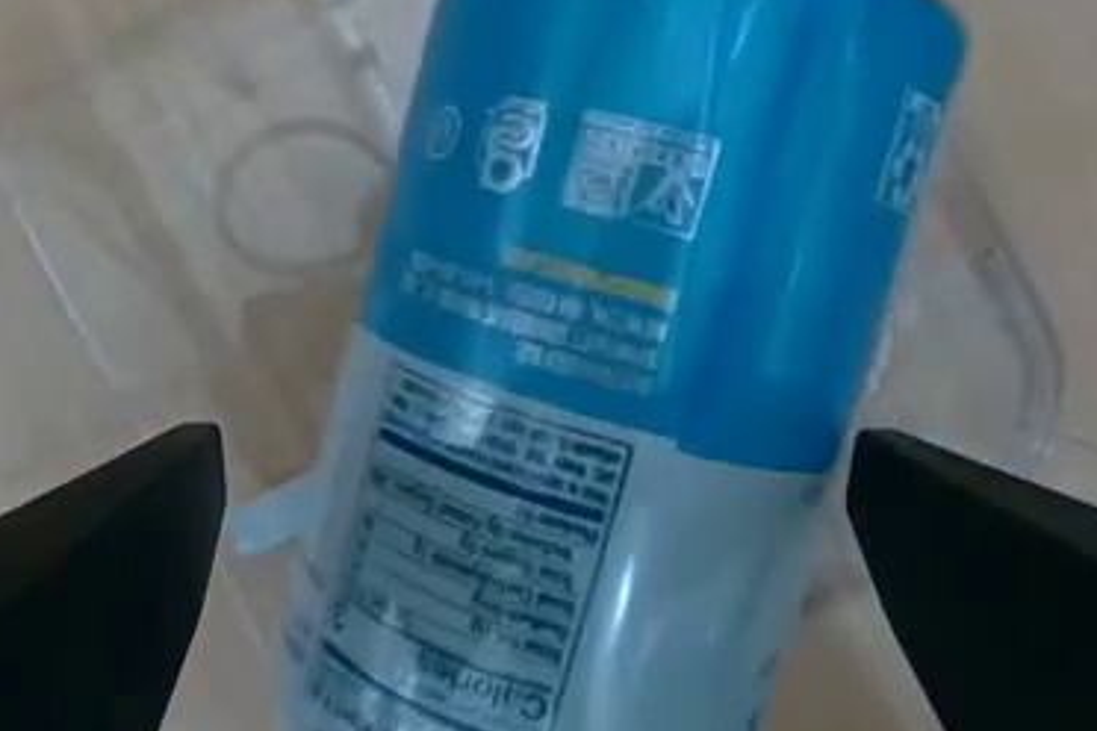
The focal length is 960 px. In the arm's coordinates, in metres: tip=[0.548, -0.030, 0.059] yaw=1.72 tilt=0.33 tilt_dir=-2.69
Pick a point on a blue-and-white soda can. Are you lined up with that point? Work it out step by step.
Blue-and-white soda can: at (653, 254)
Spot straight below the gripper: (547, 449)
Offset right in the image ≈ 0.009 m
Offset up in the image ≈ 0.022 m
Image right, in the arm's axes = (cos(yaw), sin(yaw)) = (cos(1.72), sin(1.72)) = (-0.149, 0.989)
Image up, in the arm's axes = (-sin(yaw), cos(yaw)) = (-0.989, -0.149)
Move = offset right × image right + offset up × image up = 0.009 × (-0.149, 0.989) + 0.022 × (-0.989, -0.149) = (-0.023, 0.006) m
Goal = tip + move = (0.548, -0.030) + (-0.023, 0.006) = (0.525, -0.024) m
Length of the move = √((-0.023)² + 0.006²) = 0.024 m
Lined up (within 0.02 m)? 0.024 ≥ 0.02, so no
